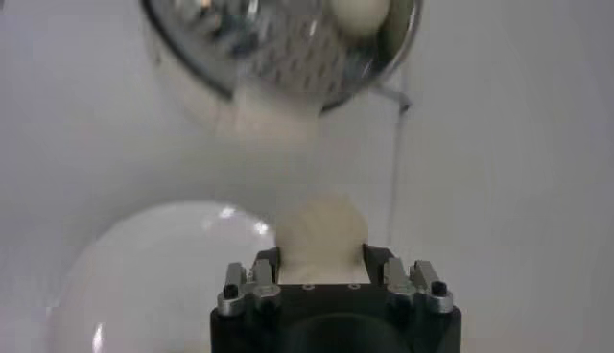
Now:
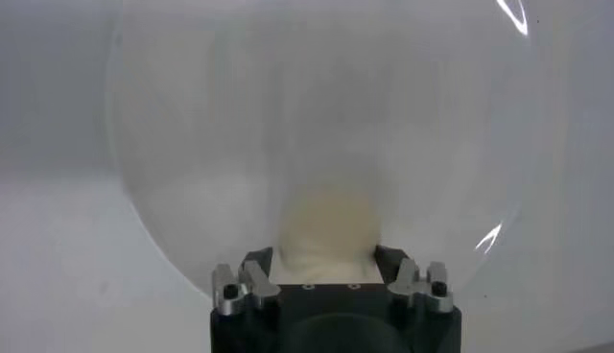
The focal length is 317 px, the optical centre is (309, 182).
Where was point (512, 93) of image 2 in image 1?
hidden
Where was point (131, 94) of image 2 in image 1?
[65, 302]
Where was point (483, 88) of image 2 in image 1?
hidden
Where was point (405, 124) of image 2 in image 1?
hidden
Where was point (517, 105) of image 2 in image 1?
hidden
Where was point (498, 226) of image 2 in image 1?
out of view
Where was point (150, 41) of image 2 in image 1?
[84, 275]
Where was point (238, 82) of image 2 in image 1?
[130, 292]
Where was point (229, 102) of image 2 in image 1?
[122, 303]
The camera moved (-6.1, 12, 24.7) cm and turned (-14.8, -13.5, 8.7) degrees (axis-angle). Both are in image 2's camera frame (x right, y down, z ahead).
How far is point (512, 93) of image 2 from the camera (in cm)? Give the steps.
In image 1: hidden, so can't triangulate
Estimated depth ≈ 25.0 cm
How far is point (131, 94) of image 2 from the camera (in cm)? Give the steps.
In image 1: (65, 302)
Lens distortion: small
Corrected for the turn = (65, 302) rotated by (14.8, 13.5, -8.7) degrees = (189, 230)
Shift in y = 230 - 94 = 136 px
Pixels from centre = 230 - 182 = 48 px
Depth = (focal length × move down - pixels from centre × move ahead) / shift = (317 × 12 - 48 × 24.7) / 136 = (3804 - 1185.6) / 136 = 2618.4 / 136 = 19.3 cm
